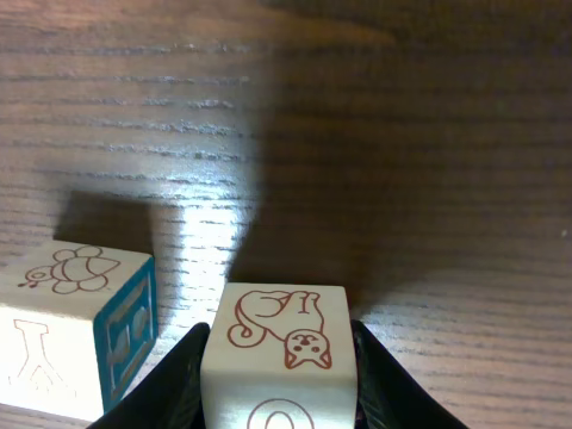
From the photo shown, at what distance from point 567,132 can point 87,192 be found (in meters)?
0.110

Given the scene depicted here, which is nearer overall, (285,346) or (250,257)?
(285,346)

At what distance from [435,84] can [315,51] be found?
0.025 m

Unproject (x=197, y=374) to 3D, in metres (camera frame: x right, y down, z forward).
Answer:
(-0.017, 0.031, 0.073)

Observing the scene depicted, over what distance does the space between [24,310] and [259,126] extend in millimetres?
62

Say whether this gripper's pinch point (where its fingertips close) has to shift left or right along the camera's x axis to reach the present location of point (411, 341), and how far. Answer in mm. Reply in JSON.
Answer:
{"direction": "right", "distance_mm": 37}

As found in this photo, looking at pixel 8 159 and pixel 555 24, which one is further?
pixel 8 159

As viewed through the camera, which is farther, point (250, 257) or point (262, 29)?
point (250, 257)

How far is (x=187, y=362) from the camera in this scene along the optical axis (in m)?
0.072

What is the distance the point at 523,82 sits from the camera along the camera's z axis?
7.8cm

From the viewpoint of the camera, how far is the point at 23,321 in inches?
3.00

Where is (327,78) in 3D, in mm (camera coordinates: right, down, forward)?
(9, -29, 81)

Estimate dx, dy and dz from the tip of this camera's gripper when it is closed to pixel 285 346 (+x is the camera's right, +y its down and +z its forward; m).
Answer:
(0.004, -0.008, -0.016)

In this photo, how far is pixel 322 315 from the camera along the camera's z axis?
8.8 centimetres

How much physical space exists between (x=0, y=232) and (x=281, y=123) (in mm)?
85

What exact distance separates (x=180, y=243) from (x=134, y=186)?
0.019 m

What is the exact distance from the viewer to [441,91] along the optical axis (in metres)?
0.080

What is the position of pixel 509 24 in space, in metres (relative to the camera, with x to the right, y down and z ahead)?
(0.043, -0.036, 0.074)

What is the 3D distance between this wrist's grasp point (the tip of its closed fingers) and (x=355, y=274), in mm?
29

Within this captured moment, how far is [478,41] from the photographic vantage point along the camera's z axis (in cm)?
7.6

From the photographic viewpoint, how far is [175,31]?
0.265ft

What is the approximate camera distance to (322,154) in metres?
0.087

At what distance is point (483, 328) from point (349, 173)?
5.3 centimetres

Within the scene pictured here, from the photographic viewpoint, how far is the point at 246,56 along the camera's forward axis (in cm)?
8.1
